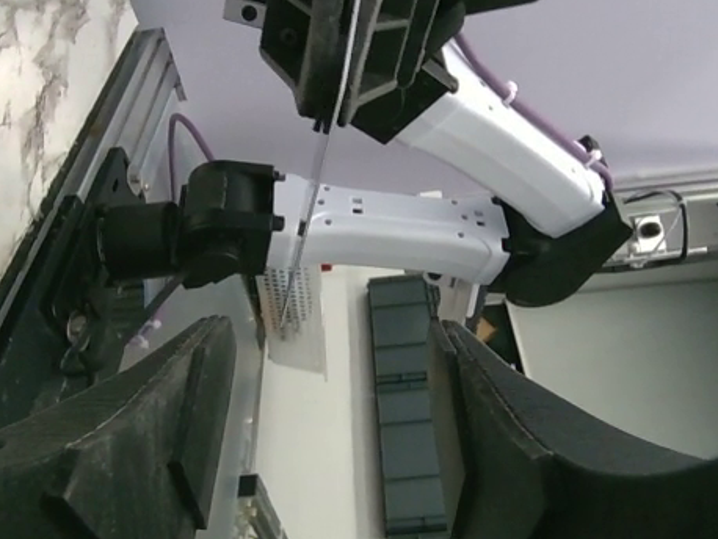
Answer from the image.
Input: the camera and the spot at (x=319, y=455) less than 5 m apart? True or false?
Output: True.
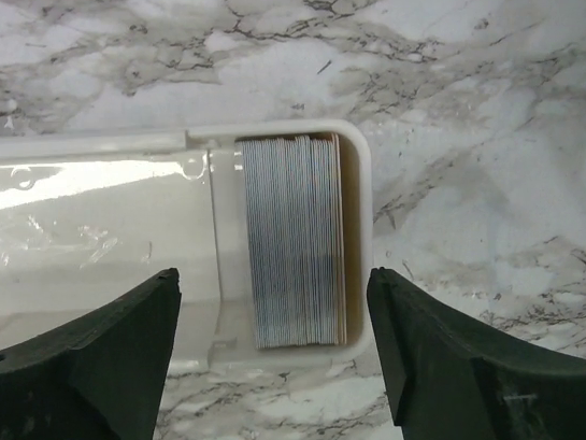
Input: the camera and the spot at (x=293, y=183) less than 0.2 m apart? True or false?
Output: True.
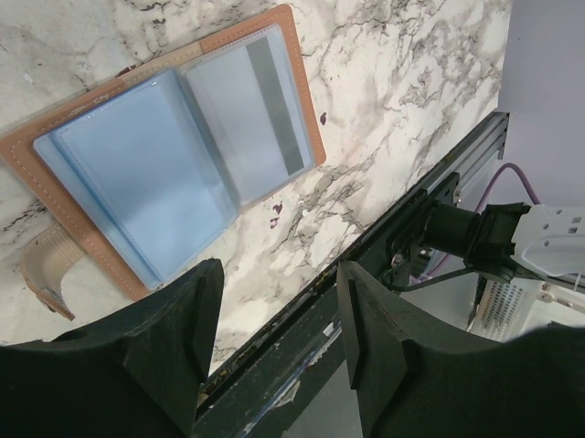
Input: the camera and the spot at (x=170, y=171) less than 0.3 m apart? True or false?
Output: True.
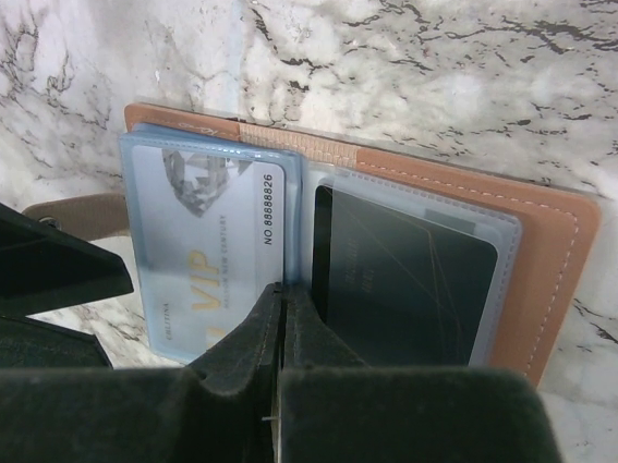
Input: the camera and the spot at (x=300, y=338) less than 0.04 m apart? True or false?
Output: False.
